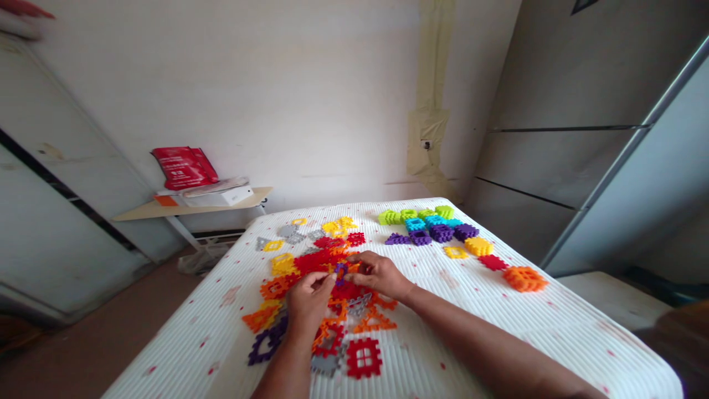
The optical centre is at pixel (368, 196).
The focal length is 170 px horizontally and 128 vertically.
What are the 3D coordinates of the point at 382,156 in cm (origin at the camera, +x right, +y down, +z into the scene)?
(11.6, -43.0, 140.1)

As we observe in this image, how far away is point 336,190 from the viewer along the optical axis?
5.075ft

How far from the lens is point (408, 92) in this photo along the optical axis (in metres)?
1.127

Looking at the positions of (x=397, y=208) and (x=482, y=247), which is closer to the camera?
(x=482, y=247)

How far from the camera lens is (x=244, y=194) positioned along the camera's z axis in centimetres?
117.0

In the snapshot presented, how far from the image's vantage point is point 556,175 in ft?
2.230

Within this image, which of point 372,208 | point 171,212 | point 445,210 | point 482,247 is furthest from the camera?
point 171,212

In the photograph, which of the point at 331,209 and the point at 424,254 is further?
the point at 331,209

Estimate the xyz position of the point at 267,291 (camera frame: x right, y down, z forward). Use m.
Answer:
(-0.214, 0.267, 0.369)

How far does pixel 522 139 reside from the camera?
78.4 cm

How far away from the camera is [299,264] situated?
45.1cm

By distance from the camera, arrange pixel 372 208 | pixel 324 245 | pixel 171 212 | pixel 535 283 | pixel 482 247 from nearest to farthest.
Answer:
pixel 535 283, pixel 482 247, pixel 324 245, pixel 372 208, pixel 171 212

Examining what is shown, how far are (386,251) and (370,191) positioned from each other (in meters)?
1.092

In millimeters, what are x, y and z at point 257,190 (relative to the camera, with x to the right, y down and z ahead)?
(-845, -68, 1327)

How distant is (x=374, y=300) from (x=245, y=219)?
5.502ft

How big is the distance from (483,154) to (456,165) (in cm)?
40.2

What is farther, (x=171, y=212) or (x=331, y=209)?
(x=171, y=212)

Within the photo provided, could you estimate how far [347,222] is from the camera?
0.640m

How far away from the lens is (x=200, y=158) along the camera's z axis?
1.189 m

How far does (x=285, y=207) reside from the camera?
1.556m

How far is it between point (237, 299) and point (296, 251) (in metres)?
0.177

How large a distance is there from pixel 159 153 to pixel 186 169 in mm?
163

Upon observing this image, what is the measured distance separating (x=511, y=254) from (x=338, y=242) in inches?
18.60
